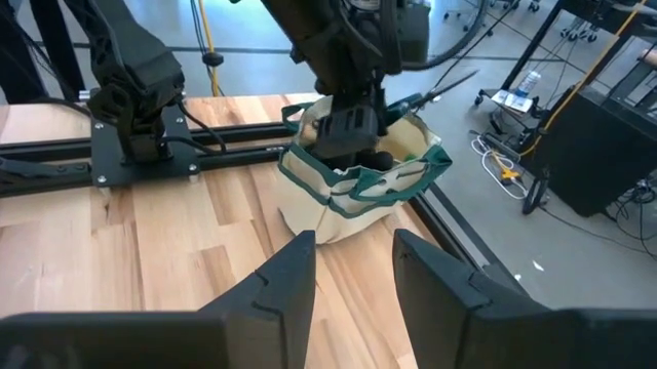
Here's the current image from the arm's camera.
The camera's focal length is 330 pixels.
Project the fingertip-to-gardening bag at (353,190) vector onto the approach axis: how long is it?
22.7 centimetres more.
